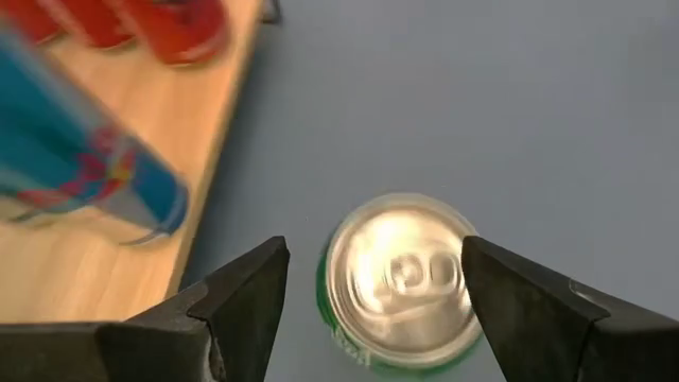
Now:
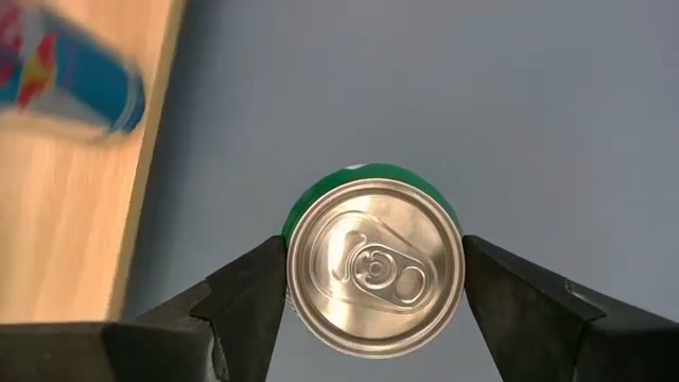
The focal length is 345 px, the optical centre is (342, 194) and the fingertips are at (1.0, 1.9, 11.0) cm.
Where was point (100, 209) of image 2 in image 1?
[136, 309]
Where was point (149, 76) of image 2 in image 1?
[193, 185]
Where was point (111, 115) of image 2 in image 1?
[161, 215]
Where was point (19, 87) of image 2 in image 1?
[103, 187]
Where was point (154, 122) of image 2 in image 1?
[191, 230]
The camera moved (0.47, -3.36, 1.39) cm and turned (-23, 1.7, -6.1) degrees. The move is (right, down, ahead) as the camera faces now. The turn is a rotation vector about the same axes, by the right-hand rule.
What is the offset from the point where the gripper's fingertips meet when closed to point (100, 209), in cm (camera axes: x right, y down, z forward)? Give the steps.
Same point in image 1: (136, 309)
Lens distortion: small
Corrected for the turn = (136, 309) rotated by (23, -1.7, 6.1) degrees = (126, 145)
Disparity in y = 145 − 209 = -64 px
Pixels from centre = 145 − 194 = -49 px
Depth = (focal length × move down − pixels from centre × move ahead) ÷ disparity = (345 × (-3.36) − (-49) × 1.39) ÷ (-64) = (-1159.2 − (-68.11)) ÷ (-64) = -1091.09 ÷ (-64) = 17.0 cm
Right of the camera ≈ -12.1 cm
Down from the camera ≈ 0.7 cm
From the fingertips = (right, down, depth) − fingertips = (-12.1, 0.7, 17.0) − (1.0, 1.9, 11.0) = (-13.1, -1.2, 6.0) cm
Between the fingers? no
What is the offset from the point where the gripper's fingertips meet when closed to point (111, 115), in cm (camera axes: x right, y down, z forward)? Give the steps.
Same point in image 1: (161, 215)
Lens distortion: small
Corrected for the turn = (161, 215) rotated by (23, -1.7, 6.1) degrees = (141, 49)
Disparity in y = 49 − 115 = -66 px
Pixels from centre = 49 − 194 = -145 px
Depth = (focal length × move down − pixels from centre × move ahead) ÷ disparity = (345 × (-3.36) − (-145) × 1.39) ÷ (-66) = (-1159.2 − (-201.55)) ÷ (-66) = -957.65 ÷ (-66) = 14.5 cm
Right of the camera = (x − centre x) × depth ÷ focal length = (111 − 342) × 14.5 ÷ 345 = -9.7 cm
Down from the camera = (y − centre y) × depth ÷ focal length = (115 − 194) × 14.5 ÷ 345 = -3.3 cm
From the fingertips = (right, down, depth) − fingertips = (-9.7, -3.3, 14.5) − (1.0, 1.9, 11.0) = (-10.7, -5.2, 3.5) cm
Between the fingers? no
